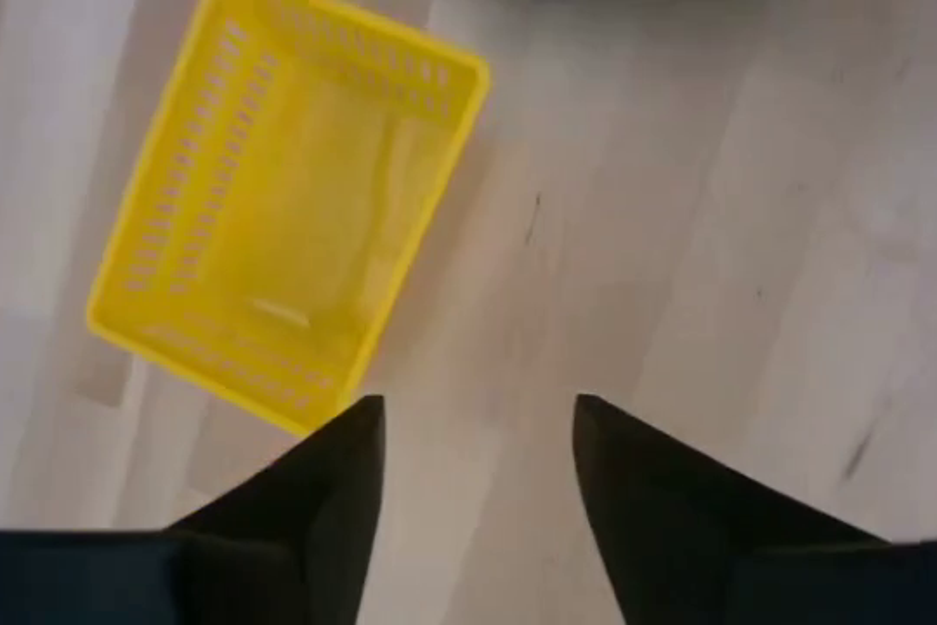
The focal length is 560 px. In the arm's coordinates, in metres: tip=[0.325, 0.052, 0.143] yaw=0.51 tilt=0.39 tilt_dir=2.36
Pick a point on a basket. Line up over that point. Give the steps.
Basket: pixel (290, 235)
Where the gripper would land: (485, 369)
Offset right in the picture ≈ -0.093 m
Offset up in the picture ≈ 0.063 m
Picture right, in the arm's axes = (cos(yaw), sin(yaw)) = (cos(0.51), sin(0.51)) = (0.873, 0.488)
Picture up, in the arm's axes = (-sin(yaw), cos(yaw)) = (-0.488, 0.873)
Move = offset right · picture right + offset up · picture up = -0.093 · (0.873, 0.488) + 0.063 · (-0.488, 0.873) = (-0.112, 0.010) m
Goal = tip + move = (0.325, 0.052) + (-0.112, 0.010) = (0.213, 0.062) m
Length of the move = √((-0.112)² + 0.010²) = 0.112 m
Lined up before the move (within 0.02 m)? 0.112 ≥ 0.02, so no
